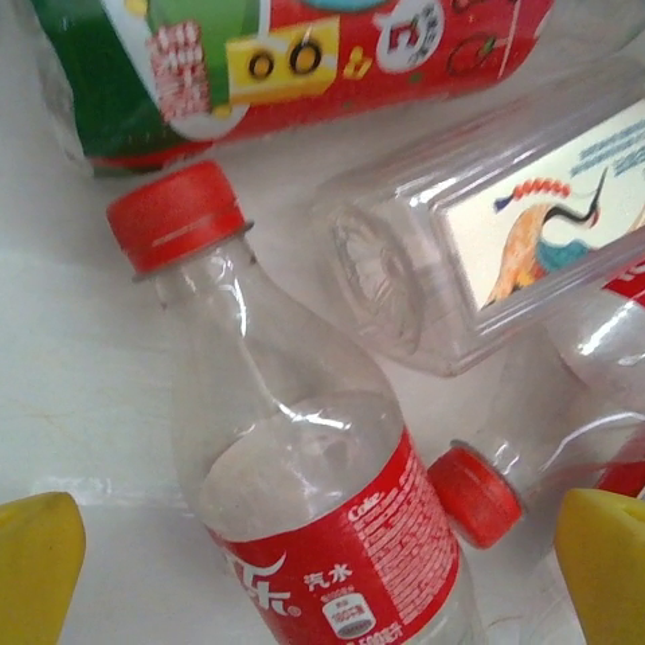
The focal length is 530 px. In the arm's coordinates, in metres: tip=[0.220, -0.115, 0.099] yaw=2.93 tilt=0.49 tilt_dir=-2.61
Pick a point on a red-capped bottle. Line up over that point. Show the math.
Red-capped bottle: pixel (309, 496)
Going straight down, the gripper lands at: (272, 462)
Gap right in the image ≈ 0.008 m
Gap up in the image ≈ -0.008 m
Image right, in the arm's axes = (cos(yaw), sin(yaw)) = (cos(2.93), sin(2.93)) = (-0.978, 0.210)
Image up, in the arm's axes = (-sin(yaw), cos(yaw)) = (-0.210, -0.978)
Move = gap right × image right + gap up × image up = 0.008 × (-0.978, 0.210) + (-0.008) × (-0.210, -0.978) = (-0.006, 0.010) m
New position = tip + move = (0.220, -0.115) + (-0.006, 0.010) = (0.214, -0.105) m
Length of the move = √((-0.006)² + 0.010²) = 0.012 m
Lined up already (within 0.02 m)? 0.012 < 0.02, so yes
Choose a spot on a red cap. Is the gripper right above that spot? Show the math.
Red cap: pixel (175, 215)
Going straight down, the gripper lands at: (272, 462)
Gap right in the image ≈ -0.017 m
Gap up in the image ≈ 0.056 m
Image right, in the arm's axes = (cos(yaw), sin(yaw)) = (cos(2.93), sin(2.93)) = (-0.978, 0.210)
Image up, in the arm's axes = (-sin(yaw), cos(yaw)) = (-0.210, -0.978)
Move = gap right × image right + gap up × image up = -0.017 × (-0.978, 0.210) + 0.056 × (-0.210, -0.978) = (0.005, -0.058) m
New position = tip + move = (0.220, -0.115) + (0.005, -0.058) = (0.225, -0.173) m
Length of the move = √(0.005² + (-0.058)²) = 0.058 m
Lined up (within 0.02 m)? 0.058 ≥ 0.02, so no
